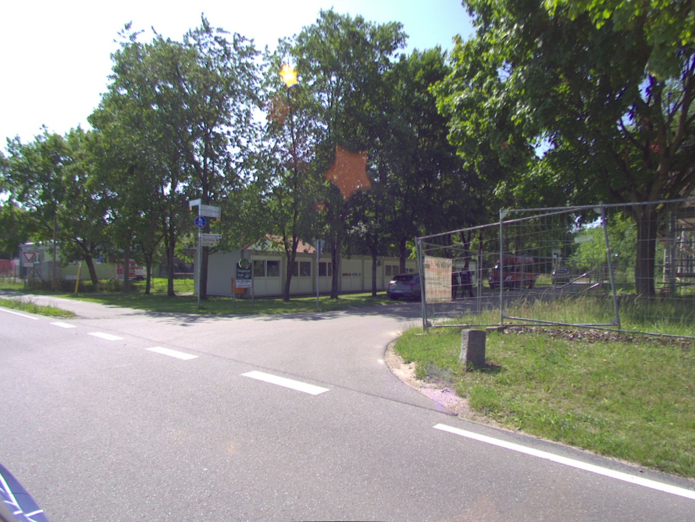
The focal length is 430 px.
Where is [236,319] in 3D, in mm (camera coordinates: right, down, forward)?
(-3482, 1758, 13518)

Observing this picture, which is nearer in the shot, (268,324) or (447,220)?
(268,324)

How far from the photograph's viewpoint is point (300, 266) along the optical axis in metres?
32.0

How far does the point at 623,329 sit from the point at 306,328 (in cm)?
667

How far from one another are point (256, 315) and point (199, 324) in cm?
312

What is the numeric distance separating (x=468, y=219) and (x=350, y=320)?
16613mm

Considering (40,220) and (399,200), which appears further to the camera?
(40,220)

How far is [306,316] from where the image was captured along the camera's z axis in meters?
14.5

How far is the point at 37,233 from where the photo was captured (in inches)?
1323

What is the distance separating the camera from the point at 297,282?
30213 mm

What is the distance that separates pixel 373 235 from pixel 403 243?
6.90m

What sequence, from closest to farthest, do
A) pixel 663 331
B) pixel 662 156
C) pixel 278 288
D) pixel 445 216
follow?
pixel 663 331
pixel 662 156
pixel 445 216
pixel 278 288

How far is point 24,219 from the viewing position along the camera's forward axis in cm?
3367

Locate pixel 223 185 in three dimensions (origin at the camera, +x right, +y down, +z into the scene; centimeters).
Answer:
(-797, -471, 2786)

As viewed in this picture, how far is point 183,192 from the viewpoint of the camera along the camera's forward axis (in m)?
26.6

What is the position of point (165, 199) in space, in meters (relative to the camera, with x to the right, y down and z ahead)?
(-10.48, -3.42, 24.85)

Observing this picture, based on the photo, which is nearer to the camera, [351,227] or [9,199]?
[351,227]

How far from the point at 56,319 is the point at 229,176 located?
13.3m

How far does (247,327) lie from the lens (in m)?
10.9

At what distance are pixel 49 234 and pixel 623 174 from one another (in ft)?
135

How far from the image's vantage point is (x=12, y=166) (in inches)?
1218

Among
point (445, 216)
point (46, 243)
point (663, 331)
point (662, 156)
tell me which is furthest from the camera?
point (46, 243)

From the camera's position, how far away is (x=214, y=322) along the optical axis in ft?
40.8
